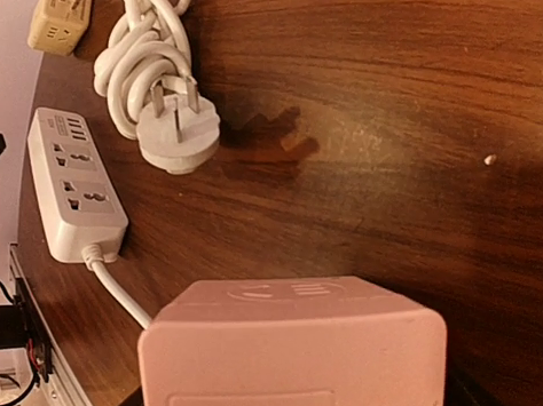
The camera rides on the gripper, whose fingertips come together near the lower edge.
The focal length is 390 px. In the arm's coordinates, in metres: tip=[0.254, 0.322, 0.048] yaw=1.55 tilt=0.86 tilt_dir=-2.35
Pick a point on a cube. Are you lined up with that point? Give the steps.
Cube: at (297, 375)
Going straight down, the gripper lands at: (308, 397)
Offset right in the image ≈ 0.018 m (measured in the arm's xy plane; from this camera angle, the point appears left of the landing spot)
Offset up in the image ≈ 0.016 m
Image right, in the arm's axes = (cos(yaw), sin(yaw)) = (cos(1.55), sin(1.55)) = (0.021, 1.000)
Image up, in the arm's axes = (-sin(yaw), cos(yaw)) = (-1.000, 0.021)
Move = offset right · image right + offset up · image up = 0.018 · (0.021, 1.000) + 0.016 · (-1.000, 0.021) = (-0.016, 0.018) m
New position = tip + move = (0.254, 0.322) + (-0.016, 0.018) = (0.238, 0.340) m
Length of the move = √((-0.016)² + 0.018²) = 0.024 m
Lined up (within 0.02 m)? 0.024 ≥ 0.02, so no
